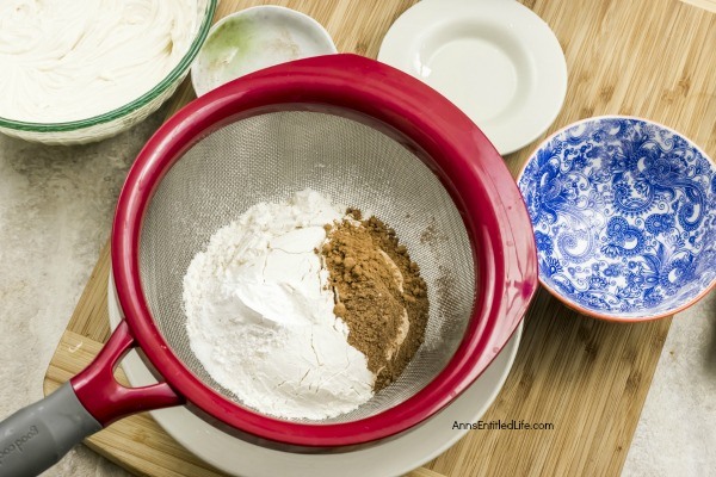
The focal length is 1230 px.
Checking the point at (38,278) against the white flour in sieve, the one with less depth is the white flour in sieve.
Checking the ground spice powder against the point at (29,88), the one with less depth is the ground spice powder.
Looking through the camera, the point at (432,298) is about 67.6 cm away.
The picture puts the point at (371,124) at a depth of 64.9 cm.
